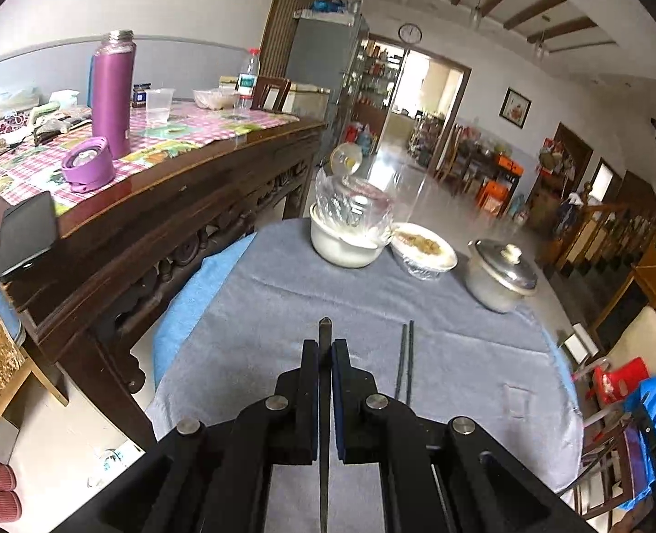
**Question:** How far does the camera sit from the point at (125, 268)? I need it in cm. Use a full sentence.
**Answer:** Measured from the camera, the point at (125, 268) is 26.9 cm away.

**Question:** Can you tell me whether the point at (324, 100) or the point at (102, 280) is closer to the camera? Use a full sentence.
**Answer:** Looking at the point at (324, 100) and the point at (102, 280), the camera sits closer to the point at (102, 280).

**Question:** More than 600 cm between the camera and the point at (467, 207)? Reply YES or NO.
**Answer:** NO

